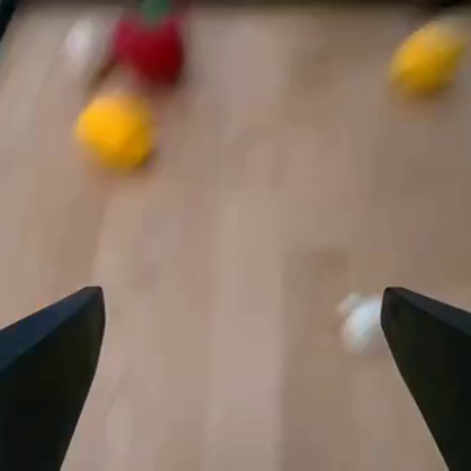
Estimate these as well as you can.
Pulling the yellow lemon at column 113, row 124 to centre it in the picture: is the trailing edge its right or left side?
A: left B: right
A

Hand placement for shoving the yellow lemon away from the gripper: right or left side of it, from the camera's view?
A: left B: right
B

